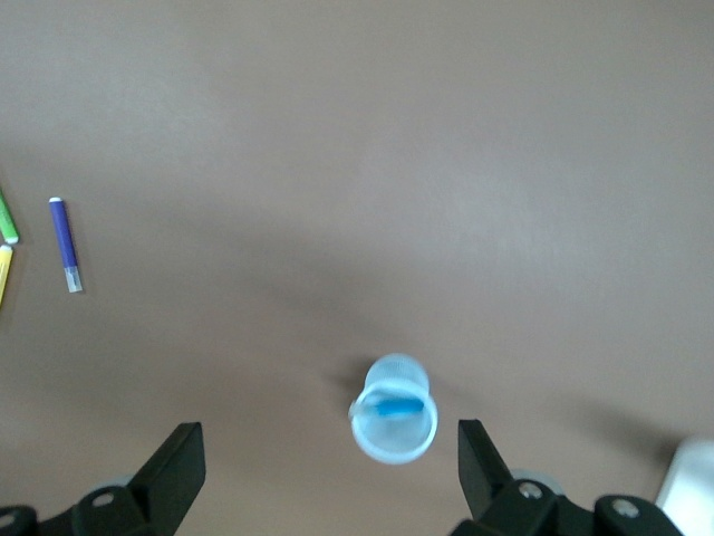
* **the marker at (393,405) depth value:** 52.9 cm.
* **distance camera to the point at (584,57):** 48.8 cm.
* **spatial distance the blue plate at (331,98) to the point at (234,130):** Not in frame.
